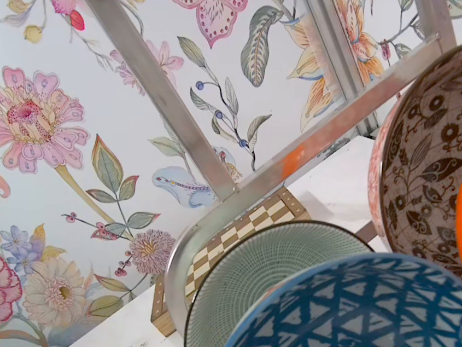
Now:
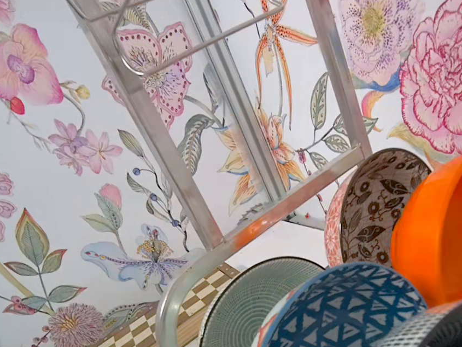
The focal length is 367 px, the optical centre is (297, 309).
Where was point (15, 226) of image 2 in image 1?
[90, 153]
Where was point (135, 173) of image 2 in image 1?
[199, 87]
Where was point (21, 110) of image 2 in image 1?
[81, 25]
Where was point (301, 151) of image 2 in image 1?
[385, 44]
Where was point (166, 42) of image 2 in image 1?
out of view
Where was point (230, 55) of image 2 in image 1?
out of view
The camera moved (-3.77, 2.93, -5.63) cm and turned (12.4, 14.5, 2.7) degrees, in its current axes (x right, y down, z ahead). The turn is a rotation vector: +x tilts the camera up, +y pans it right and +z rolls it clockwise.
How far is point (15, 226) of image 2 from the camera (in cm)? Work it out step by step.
In image 1: (90, 153)
Lens distortion: small, but non-square pixels can throw off triangulation
Estimated depth ≈ 58.6 cm
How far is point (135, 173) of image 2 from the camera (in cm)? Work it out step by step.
In image 1: (199, 87)
Lens distortion: small, but non-square pixels can throw off triangulation
Estimated depth ≈ 64.9 cm
